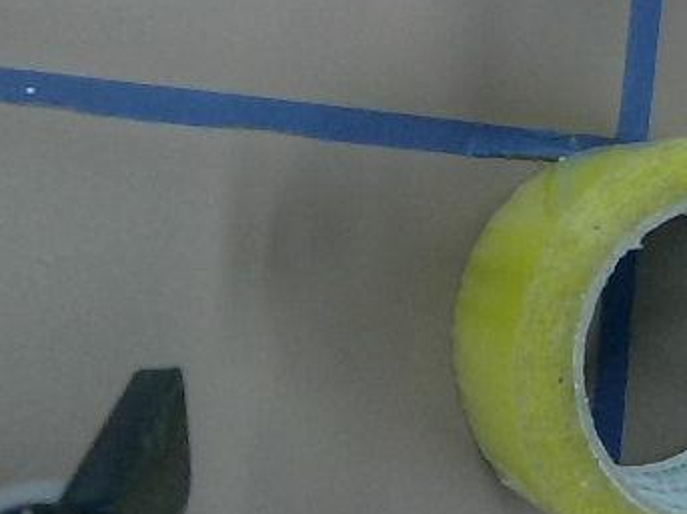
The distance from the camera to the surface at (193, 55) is 246 mm.
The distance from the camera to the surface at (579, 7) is 263 mm.
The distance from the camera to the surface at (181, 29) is 245 mm.
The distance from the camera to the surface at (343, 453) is 258 mm.
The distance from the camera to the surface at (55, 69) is 241 mm.
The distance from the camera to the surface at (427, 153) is 258 mm.
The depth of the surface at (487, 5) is 259 mm.
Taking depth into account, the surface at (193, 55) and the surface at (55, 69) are 35 mm apart.
